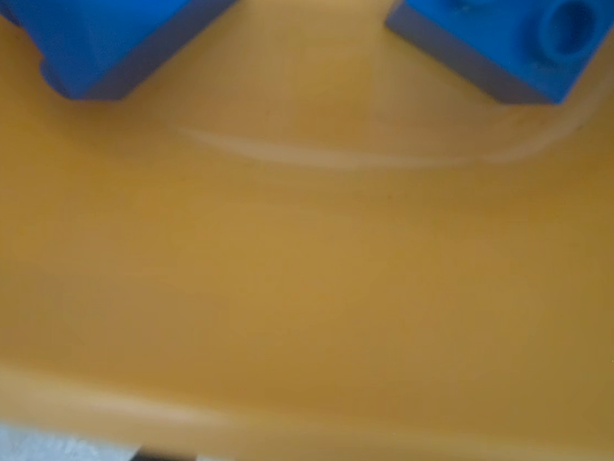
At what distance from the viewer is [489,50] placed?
6.0 centimetres

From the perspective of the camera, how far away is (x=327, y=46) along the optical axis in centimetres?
7.9

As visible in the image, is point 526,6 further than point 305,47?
No

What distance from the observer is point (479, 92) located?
7.9 cm

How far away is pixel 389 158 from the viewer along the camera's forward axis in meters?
0.084

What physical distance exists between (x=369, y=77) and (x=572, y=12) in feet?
0.120

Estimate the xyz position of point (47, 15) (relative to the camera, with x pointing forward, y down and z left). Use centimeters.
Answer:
(6.7, -3.7, 4.8)

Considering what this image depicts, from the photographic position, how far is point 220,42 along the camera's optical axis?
0.262ft

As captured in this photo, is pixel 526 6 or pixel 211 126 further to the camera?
pixel 211 126

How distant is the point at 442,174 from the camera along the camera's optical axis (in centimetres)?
8.0

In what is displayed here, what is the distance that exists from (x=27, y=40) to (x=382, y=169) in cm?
8.0

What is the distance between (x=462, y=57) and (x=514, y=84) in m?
0.010

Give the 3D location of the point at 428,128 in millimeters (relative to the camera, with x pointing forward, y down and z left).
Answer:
(83, -22, -27)

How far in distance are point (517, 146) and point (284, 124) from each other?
52 mm

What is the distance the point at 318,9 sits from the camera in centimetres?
7.7

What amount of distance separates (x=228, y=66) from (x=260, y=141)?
0.017 metres

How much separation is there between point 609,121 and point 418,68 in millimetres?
39

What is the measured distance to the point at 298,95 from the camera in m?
0.082

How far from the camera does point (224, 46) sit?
0.263 feet

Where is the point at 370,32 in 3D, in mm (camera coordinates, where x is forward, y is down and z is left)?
(78, -40, -14)
